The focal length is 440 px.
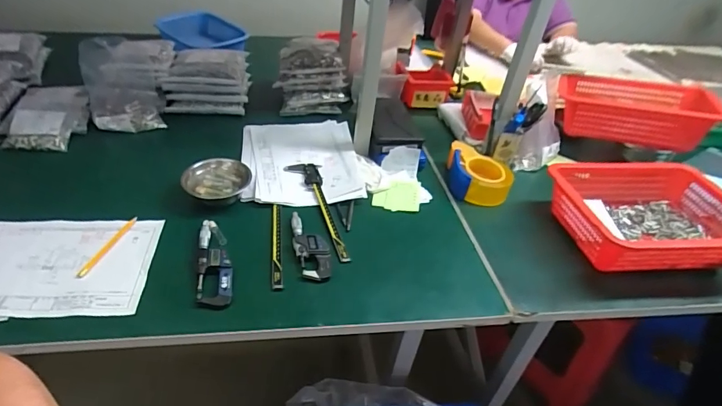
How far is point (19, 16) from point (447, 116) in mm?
1232

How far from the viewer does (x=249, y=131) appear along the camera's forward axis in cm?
99.2

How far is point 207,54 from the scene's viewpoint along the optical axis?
968 mm

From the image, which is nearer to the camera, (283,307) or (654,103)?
(283,307)

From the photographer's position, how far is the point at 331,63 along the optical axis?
1.00 meters

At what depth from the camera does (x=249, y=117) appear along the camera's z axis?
1.02 meters

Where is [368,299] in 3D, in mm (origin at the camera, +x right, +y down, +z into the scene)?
(9, 144, 663)

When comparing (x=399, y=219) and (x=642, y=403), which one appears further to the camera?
(x=642, y=403)

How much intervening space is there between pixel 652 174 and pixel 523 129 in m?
0.24

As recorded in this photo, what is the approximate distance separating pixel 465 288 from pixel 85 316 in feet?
1.84

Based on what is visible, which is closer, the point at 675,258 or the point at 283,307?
the point at 283,307

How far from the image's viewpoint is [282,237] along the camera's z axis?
757 mm

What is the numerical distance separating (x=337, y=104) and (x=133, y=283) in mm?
623

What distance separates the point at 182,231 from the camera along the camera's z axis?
73.9 centimetres

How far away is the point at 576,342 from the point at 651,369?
402 mm

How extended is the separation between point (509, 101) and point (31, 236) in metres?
0.92

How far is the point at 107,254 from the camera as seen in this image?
2.205 feet

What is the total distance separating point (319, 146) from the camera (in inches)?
37.83

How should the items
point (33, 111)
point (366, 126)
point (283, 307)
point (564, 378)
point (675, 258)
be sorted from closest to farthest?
point (283, 307)
point (675, 258)
point (33, 111)
point (366, 126)
point (564, 378)

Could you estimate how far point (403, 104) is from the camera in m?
1.06

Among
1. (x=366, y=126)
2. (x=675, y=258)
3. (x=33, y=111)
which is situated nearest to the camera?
(x=675, y=258)

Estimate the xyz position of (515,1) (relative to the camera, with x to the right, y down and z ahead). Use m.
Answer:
(0.507, -0.672, 1.532)

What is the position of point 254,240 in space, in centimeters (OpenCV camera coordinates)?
(-18.8, 6.5, 75.6)
